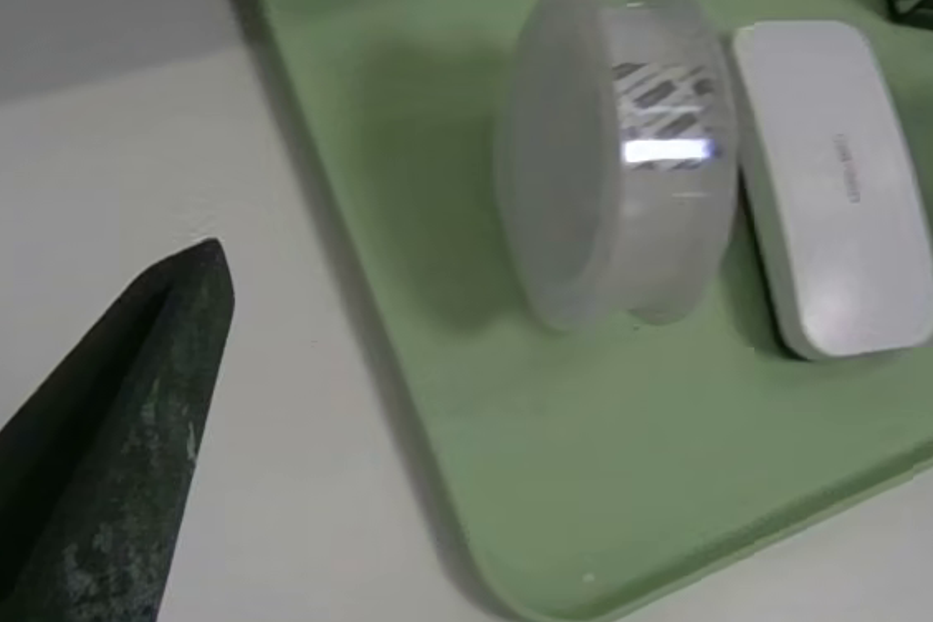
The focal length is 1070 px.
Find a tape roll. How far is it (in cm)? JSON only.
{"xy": [619, 164], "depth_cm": 28.6}
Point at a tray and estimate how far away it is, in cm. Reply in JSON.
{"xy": [642, 445], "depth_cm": 36.8}
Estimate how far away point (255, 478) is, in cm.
32.9
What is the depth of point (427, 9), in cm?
38.9
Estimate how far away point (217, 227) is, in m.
0.35
